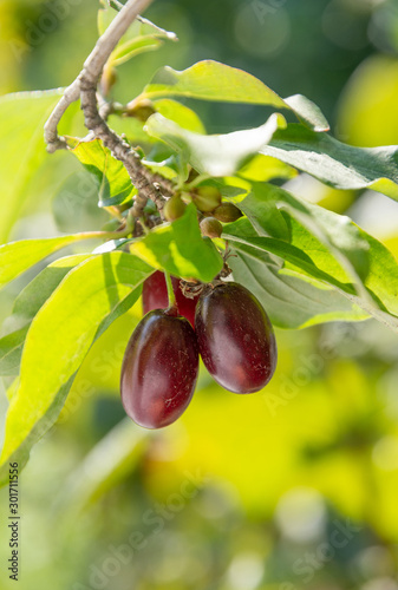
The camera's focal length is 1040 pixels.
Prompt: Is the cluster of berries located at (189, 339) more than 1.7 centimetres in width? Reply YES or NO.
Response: YES

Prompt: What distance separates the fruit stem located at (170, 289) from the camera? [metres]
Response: About 0.20 metres

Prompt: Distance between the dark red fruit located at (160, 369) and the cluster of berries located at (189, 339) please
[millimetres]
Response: About 9 millimetres

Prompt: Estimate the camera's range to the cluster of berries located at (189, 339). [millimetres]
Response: About 200 millimetres

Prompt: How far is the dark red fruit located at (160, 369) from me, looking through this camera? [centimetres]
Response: About 20 centimetres

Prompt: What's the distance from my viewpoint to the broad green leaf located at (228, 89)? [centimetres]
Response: About 18 centimetres

